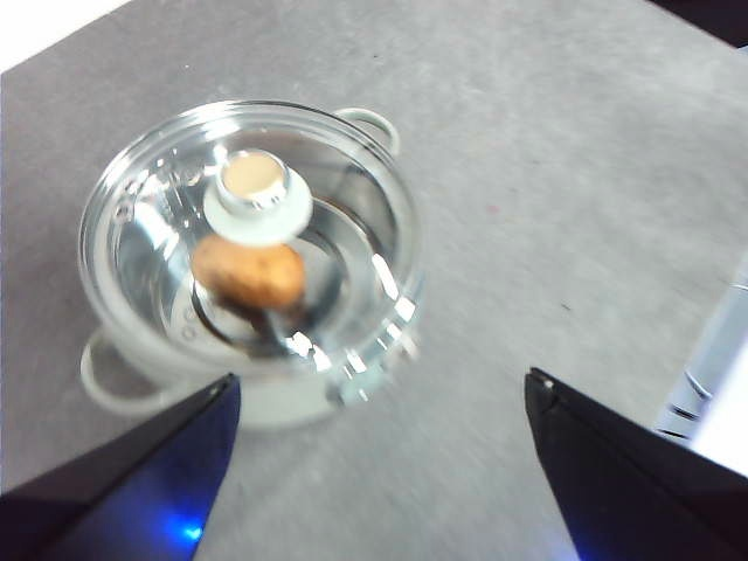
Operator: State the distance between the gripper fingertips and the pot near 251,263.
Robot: Around 29 centimetres
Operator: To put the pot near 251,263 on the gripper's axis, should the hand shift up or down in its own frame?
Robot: Down
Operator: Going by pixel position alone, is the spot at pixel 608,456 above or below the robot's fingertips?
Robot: Below
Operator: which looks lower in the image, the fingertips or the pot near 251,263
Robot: The fingertips
